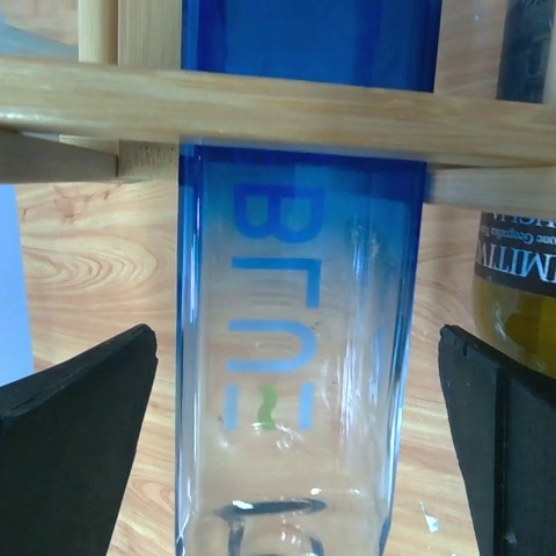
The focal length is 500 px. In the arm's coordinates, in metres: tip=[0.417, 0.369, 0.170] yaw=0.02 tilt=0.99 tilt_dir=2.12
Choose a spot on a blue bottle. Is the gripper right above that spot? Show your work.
Blue bottle: pixel (298, 226)
Spot straight below the gripper: (296, 340)
Gap right in the image ~ 0.015 m
Gap up in the image ~ 0.033 m
Image right, in the arm's axes = (cos(yaw), sin(yaw)) = (cos(0.02), sin(0.02)) = (1.000, 0.020)
Image up, in the arm's axes = (-sin(yaw), cos(yaw)) = (-0.020, 1.000)
Move = gap right * image right + gap up * image up = 0.015 * (1.000, 0.020) + 0.033 * (-0.020, 1.000) = (0.014, 0.033) m
Target = tip + move = (0.417, 0.369) + (0.014, 0.033) = (0.431, 0.402) m
Length of the move = sqrt(0.014**2 + 0.033**2) = 0.036 m
Lined up (within 0.02 m)? 0.036 >= 0.02, so no
